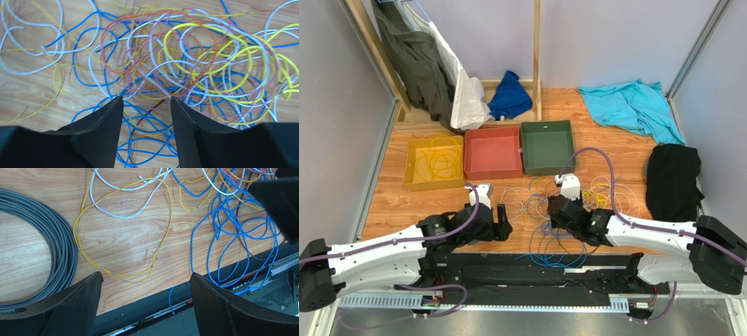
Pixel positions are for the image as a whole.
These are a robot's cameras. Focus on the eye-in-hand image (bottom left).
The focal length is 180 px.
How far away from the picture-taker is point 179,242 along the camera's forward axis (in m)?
0.237

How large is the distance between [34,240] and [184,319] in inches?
8.22

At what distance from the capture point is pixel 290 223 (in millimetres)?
188

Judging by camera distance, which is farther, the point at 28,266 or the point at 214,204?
the point at 214,204

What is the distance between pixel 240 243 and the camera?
11.06 inches

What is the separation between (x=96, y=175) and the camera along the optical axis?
0.186 meters

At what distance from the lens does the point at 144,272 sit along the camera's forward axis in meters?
0.224

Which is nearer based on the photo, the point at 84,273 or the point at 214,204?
the point at 84,273

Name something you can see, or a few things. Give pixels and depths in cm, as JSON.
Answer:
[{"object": "grey coil", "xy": [64, 245], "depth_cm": 17.3}]

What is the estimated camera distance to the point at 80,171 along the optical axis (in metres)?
0.179

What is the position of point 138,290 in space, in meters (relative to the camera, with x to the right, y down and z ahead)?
(-0.014, 0.047, 0.224)

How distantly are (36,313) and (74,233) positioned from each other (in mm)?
127

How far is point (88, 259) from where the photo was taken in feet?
0.635

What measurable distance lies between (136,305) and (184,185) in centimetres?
16.3

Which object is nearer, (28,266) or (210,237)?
(28,266)

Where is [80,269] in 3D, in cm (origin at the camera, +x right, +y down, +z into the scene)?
(-7.2, 1.9, 19.3)

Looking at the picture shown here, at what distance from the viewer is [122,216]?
7.94 inches

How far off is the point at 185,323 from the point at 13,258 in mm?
222
